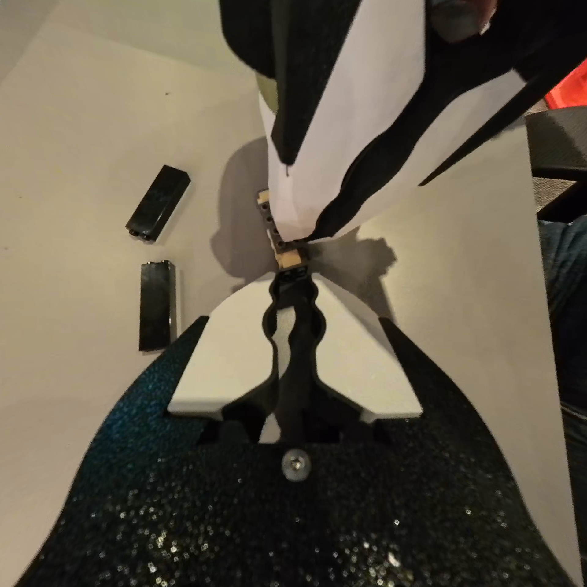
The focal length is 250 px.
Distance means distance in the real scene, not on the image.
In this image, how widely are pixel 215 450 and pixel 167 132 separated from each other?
203mm

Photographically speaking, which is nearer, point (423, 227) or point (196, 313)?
point (196, 313)

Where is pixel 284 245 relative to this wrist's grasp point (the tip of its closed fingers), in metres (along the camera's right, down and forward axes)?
(-0.005, -0.017, -0.013)

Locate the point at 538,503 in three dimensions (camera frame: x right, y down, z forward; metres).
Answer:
(0.119, 0.102, 0.120)

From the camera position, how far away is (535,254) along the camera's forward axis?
0.517 feet

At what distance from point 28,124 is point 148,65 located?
3.73 inches

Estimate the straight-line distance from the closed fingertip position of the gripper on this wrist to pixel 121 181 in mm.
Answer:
131

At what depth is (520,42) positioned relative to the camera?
0.063 meters

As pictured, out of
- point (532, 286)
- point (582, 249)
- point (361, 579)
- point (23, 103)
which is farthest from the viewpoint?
point (582, 249)

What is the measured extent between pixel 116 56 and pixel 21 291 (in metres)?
0.191

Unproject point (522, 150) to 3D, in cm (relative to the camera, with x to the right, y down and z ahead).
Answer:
(16.7, -10.5, 18.0)

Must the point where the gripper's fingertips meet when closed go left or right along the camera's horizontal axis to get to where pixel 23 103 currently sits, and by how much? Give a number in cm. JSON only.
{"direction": "left", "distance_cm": 19.2}

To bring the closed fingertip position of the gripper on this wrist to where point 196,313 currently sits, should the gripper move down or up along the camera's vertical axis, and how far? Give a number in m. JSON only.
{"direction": "down", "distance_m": 0.020}

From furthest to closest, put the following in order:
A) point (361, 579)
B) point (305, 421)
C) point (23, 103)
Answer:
1. point (23, 103)
2. point (305, 421)
3. point (361, 579)

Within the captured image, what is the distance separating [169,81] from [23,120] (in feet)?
0.339

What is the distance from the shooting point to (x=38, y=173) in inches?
6.31

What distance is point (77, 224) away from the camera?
0.497 feet

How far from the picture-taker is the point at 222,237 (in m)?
0.153

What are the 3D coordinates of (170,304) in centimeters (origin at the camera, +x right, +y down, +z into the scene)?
(-6.6, 0.6, 13.3)

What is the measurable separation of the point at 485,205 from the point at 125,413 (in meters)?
0.221

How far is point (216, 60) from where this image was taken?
194mm

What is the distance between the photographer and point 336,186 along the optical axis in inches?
3.44

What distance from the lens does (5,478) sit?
11.5 centimetres

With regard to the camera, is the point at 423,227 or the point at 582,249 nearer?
the point at 423,227

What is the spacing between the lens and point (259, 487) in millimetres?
47

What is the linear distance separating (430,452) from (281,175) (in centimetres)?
8.5
